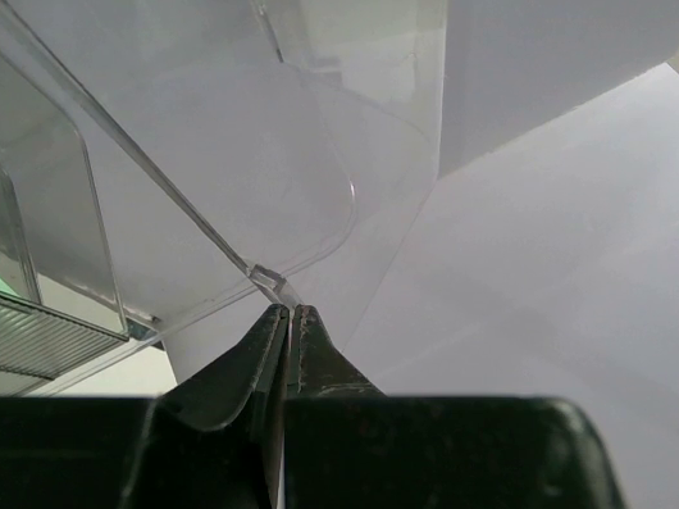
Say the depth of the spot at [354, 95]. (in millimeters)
525
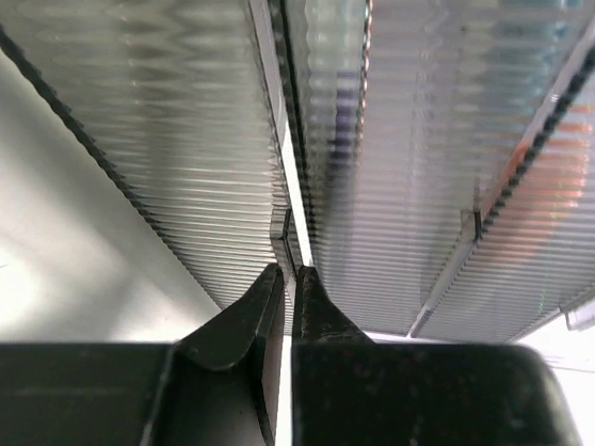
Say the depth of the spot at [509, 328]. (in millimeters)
197
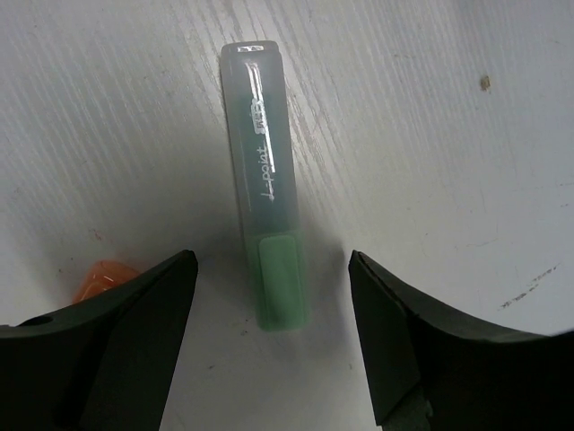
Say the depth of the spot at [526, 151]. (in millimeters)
166
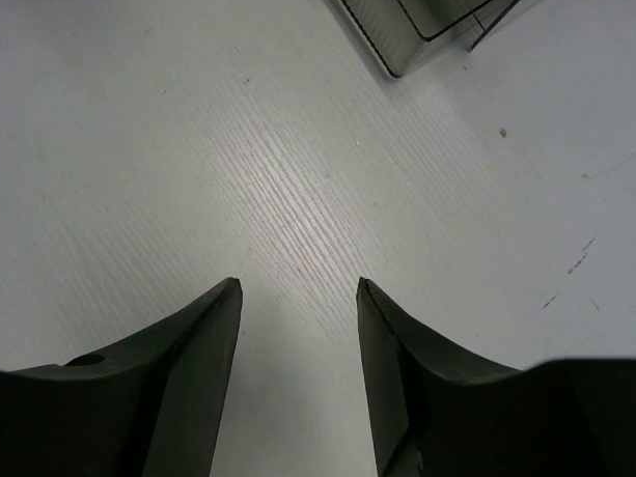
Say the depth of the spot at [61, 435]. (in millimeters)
51
